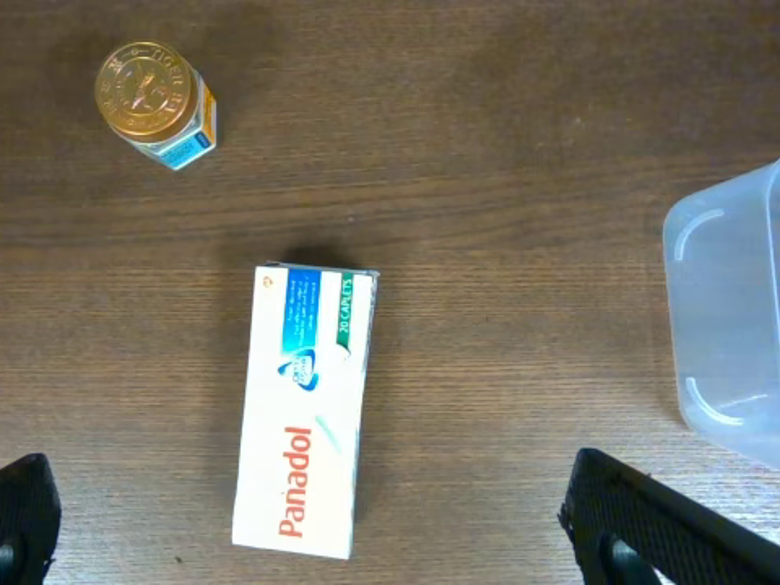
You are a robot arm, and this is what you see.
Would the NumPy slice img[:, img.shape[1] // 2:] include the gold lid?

no

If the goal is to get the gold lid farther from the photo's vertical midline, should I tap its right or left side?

right

